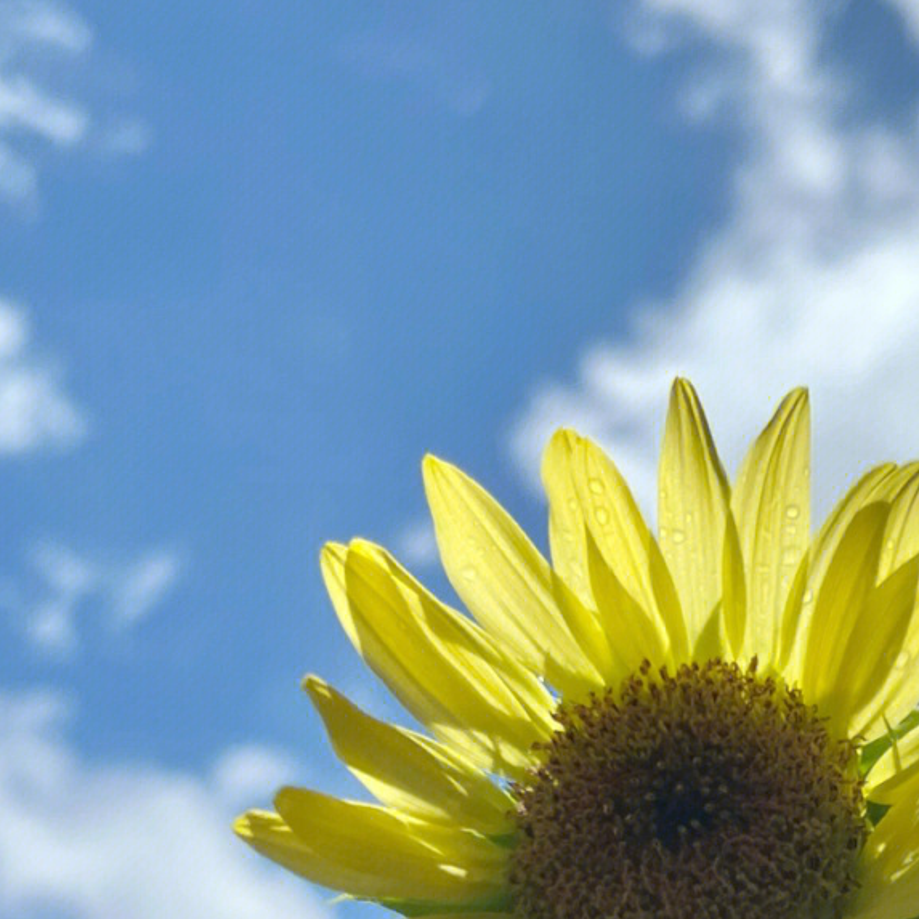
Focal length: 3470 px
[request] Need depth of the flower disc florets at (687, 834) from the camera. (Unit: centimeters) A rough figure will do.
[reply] 59
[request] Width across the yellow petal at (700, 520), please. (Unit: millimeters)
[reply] 13
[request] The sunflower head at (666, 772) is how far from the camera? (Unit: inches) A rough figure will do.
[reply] 23
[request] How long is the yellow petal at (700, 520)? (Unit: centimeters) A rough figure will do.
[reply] 5
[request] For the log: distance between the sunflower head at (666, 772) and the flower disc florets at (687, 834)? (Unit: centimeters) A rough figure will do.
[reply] 1
